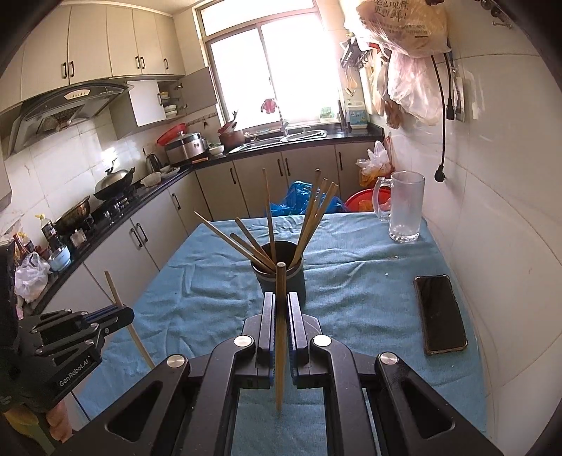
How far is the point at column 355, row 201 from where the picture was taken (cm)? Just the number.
91.5
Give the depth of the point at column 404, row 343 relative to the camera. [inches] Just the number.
10.1
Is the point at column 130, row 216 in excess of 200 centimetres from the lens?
no
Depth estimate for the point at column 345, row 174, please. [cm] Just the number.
137.4
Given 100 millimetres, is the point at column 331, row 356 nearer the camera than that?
yes
